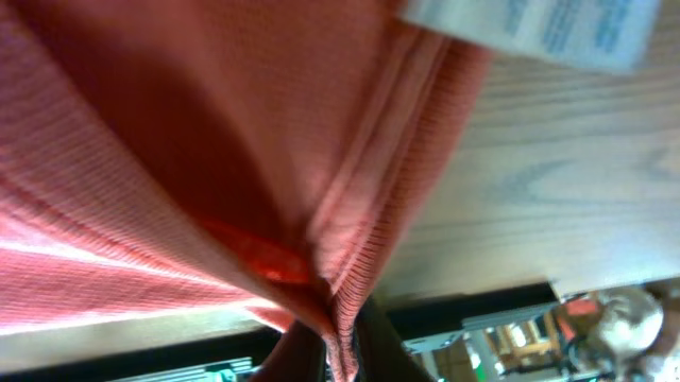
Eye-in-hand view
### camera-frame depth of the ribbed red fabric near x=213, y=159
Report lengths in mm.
119mm

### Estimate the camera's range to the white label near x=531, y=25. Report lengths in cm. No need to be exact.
11cm

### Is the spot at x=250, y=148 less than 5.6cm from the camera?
no

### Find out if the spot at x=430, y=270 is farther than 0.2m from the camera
yes

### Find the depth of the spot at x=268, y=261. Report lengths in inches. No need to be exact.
6in

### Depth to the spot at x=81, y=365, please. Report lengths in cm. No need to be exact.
29cm

